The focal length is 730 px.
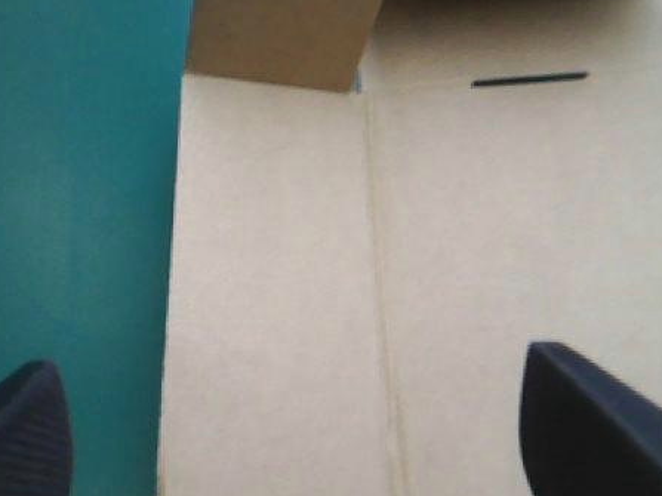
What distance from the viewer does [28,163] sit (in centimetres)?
41.1

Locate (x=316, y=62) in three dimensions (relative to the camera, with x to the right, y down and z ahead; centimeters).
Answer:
(-0.8, -10.1, 39.3)

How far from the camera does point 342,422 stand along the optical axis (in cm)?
33.6

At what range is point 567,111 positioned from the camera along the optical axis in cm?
39.3

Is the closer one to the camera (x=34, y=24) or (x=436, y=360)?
(x=436, y=360)

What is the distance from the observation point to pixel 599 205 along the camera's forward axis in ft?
1.21

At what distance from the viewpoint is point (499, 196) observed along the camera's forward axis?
1.232 ft

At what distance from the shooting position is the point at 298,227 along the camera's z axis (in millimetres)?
378

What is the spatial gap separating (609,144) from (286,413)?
211 millimetres

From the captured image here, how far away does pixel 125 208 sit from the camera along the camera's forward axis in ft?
1.29

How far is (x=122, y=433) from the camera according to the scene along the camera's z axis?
1.128 feet

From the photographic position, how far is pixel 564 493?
108 millimetres

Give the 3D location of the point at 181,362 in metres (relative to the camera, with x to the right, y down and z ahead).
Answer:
(-0.073, 0.055, 0.354)

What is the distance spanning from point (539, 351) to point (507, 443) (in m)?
0.23

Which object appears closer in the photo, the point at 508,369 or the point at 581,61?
the point at 508,369

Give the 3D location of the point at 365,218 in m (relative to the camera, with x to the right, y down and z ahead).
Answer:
(0.017, -0.015, 0.377)

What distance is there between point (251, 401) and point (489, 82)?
0.702ft

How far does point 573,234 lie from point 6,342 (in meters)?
0.29

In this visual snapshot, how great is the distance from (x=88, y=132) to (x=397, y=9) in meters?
0.20

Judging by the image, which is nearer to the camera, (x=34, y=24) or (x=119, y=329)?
(x=119, y=329)

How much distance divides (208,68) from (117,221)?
0.321ft
